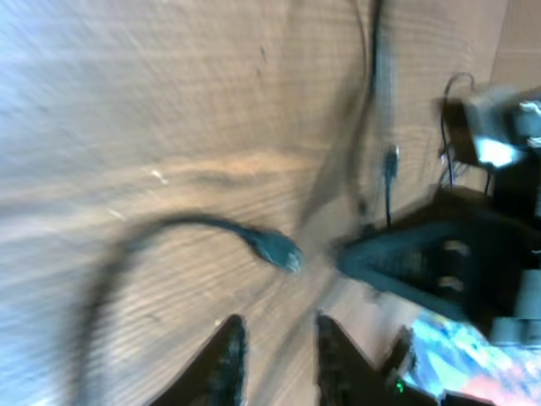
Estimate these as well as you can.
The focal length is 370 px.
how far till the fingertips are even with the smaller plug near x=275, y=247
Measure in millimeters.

98mm

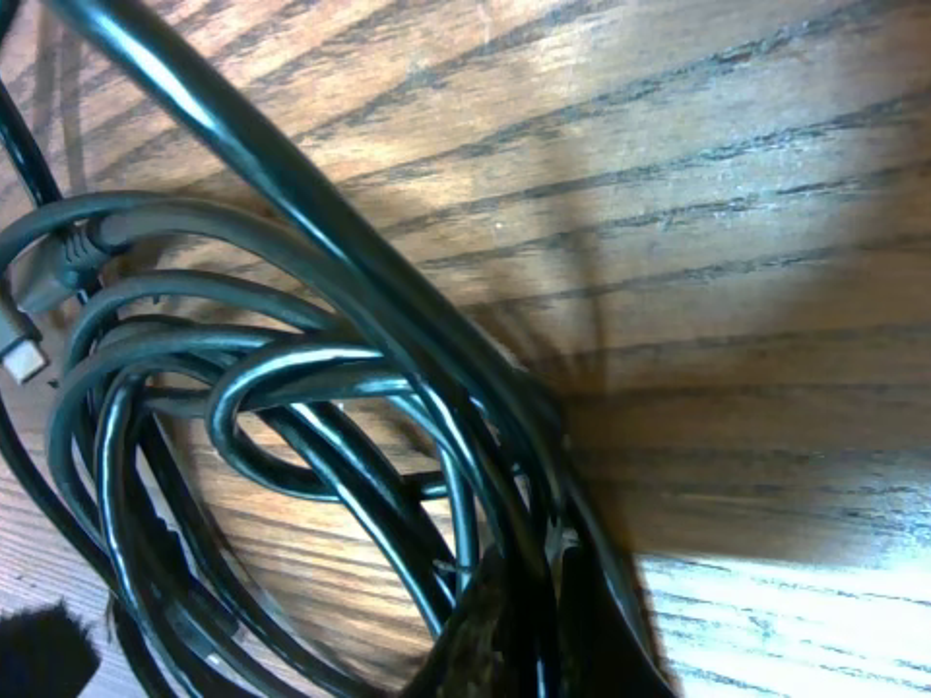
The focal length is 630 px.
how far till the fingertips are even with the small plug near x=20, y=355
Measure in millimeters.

57mm

